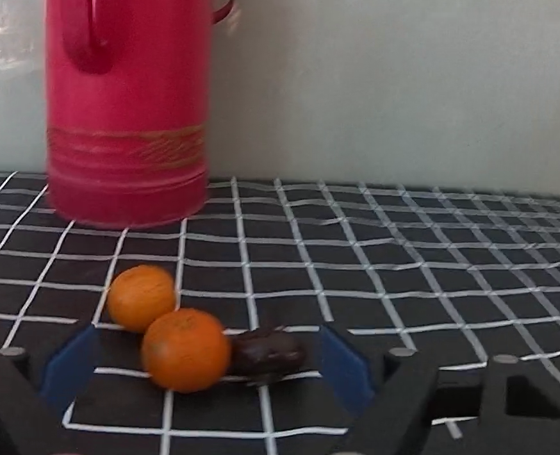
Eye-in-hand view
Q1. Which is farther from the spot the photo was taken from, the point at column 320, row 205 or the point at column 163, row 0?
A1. The point at column 320, row 205 is farther.

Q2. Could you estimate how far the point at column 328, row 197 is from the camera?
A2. 46.5 centimetres from the camera.

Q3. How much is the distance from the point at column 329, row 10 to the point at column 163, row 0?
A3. Best guess: 20.8 centimetres.

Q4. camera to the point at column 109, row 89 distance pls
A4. 31.7 centimetres.

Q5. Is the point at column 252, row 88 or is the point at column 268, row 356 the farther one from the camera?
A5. It would be the point at column 252, row 88.

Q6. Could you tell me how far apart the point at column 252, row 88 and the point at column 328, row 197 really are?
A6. 13.4 centimetres or so.

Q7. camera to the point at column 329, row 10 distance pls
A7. Looks like 45.2 centimetres.

